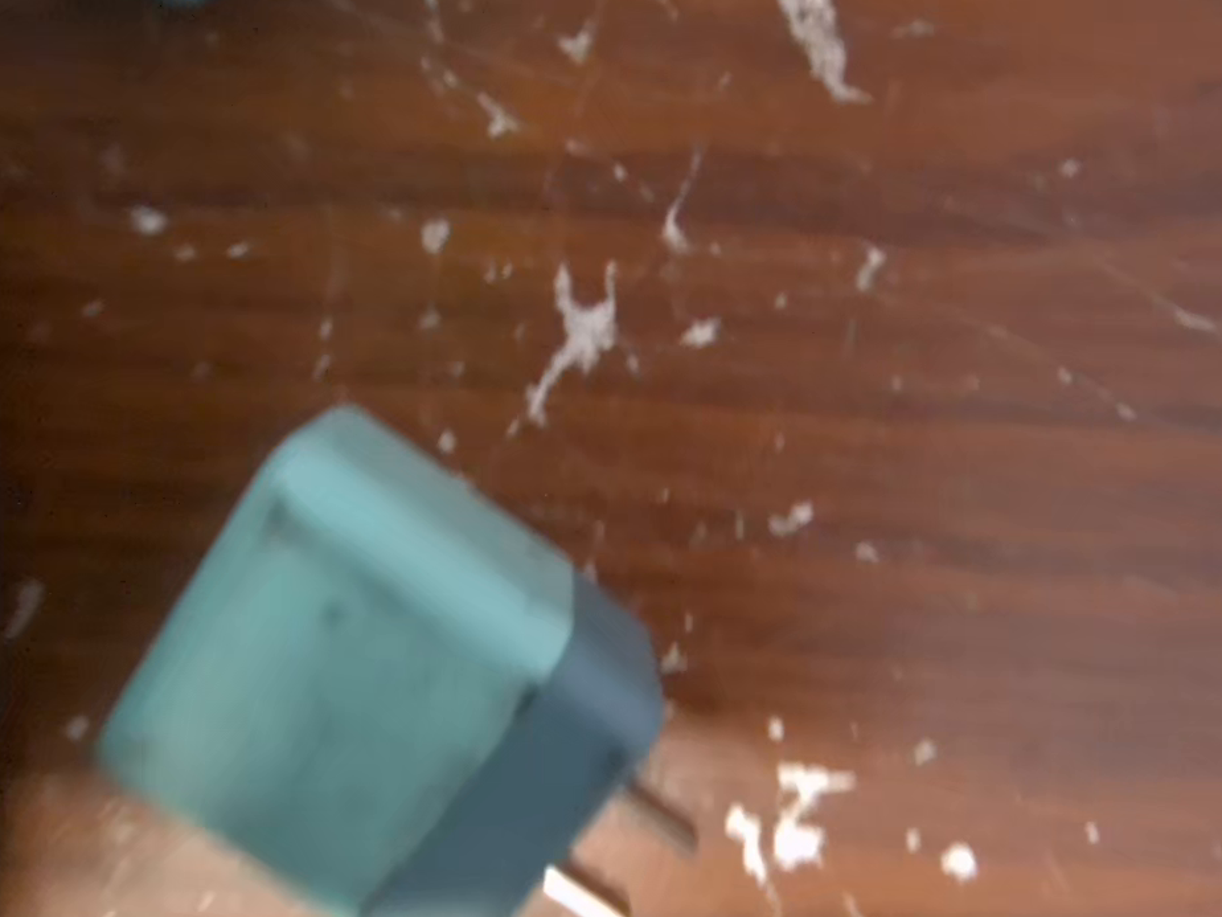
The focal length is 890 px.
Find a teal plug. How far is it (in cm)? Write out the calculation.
Position in the image: (385, 691)
Endpoints: (195, 572), (593, 822)
Span in the image = √((593 − 195)² + (822 − 572)²) = 470 px
Physical span ≈ 4.6 cm
Depth = focal length × physical span ÷ span in the image = 890 × 4.6 ÷ 470 = 8.7 cm
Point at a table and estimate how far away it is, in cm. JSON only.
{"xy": [1159, 459], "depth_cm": 10.9}
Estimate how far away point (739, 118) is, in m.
0.098
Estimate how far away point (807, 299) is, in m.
0.104
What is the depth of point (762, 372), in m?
0.107
